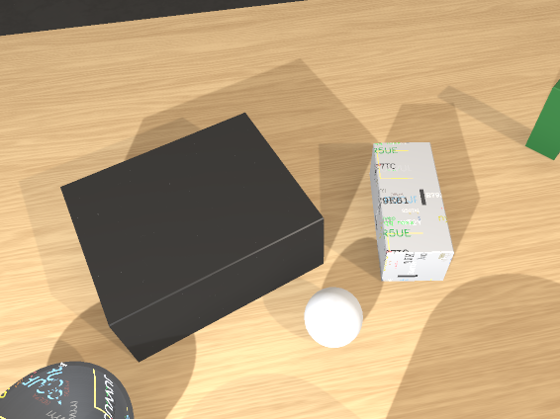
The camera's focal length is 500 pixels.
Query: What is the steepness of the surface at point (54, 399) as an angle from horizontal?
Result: roughly 58°
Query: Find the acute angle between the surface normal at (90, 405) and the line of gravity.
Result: roughly 56°
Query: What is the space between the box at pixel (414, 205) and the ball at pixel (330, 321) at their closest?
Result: roughly 35 millimeters
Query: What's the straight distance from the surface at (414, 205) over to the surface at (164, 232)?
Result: roughly 192 millimeters
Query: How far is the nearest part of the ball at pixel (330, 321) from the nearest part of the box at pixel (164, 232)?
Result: roughly 30 millimeters
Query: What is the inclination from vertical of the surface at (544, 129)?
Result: roughly 0°
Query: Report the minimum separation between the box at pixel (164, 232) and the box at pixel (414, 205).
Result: roughly 46 millimeters
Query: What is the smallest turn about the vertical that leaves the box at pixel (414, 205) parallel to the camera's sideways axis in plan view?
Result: roughly 88°
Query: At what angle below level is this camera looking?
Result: roughly 54°
